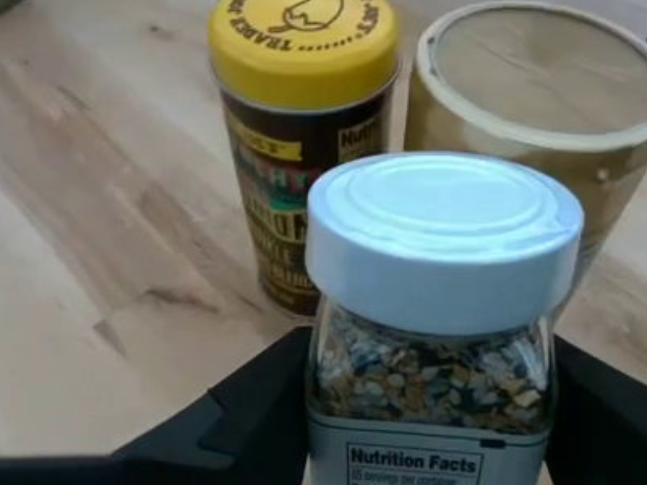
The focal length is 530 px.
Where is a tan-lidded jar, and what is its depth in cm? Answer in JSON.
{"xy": [544, 91], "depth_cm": 11.4}
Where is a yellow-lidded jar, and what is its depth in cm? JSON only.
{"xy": [302, 26], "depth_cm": 12.6}
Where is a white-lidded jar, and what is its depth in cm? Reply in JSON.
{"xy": [446, 227], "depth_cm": 7.3}
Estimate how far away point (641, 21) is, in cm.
35.7
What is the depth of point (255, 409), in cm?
7.0
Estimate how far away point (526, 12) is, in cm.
13.0
